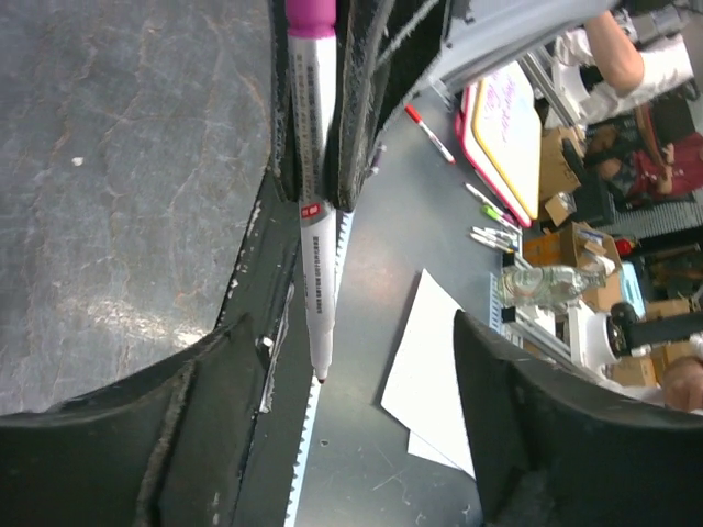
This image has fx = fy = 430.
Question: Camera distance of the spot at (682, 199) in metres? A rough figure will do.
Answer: about 3.42m

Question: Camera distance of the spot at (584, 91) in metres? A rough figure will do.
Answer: about 1.30m

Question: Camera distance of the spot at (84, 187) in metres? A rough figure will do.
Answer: about 0.33m

